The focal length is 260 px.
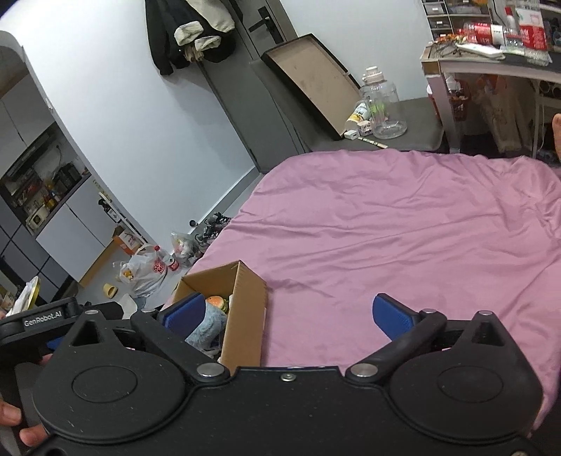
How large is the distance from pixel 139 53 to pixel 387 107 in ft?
4.66

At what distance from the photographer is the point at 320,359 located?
346mm

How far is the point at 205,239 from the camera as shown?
1430 millimetres

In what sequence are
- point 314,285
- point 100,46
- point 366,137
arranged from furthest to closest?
1. point 100,46
2. point 366,137
3. point 314,285

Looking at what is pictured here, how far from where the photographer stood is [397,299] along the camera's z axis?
1.175ft

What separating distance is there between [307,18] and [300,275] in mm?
1089

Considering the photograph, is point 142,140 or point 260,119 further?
point 260,119

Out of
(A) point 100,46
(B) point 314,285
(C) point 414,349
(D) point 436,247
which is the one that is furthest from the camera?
(A) point 100,46

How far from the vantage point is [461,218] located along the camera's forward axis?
39.7 centimetres

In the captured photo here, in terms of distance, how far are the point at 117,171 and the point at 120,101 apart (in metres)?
0.40

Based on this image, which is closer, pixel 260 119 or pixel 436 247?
pixel 436 247

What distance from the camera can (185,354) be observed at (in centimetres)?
6.1

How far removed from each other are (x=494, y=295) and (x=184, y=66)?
5.854ft

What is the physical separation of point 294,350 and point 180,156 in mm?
1447

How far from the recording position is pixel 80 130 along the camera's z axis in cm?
98.0

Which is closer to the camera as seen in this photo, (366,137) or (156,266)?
(366,137)

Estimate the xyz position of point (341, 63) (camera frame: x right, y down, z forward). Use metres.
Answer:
(0.232, -0.738, 0.964)

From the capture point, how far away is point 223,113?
163.9 centimetres

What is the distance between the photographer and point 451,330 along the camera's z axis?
0.242 ft

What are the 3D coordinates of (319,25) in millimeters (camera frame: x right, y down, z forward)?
(135, -891, 868)

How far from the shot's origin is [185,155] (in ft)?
4.93

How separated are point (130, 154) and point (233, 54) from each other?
0.82 m

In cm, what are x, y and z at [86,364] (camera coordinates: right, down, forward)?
(-5.2, 3.4, 4.6)
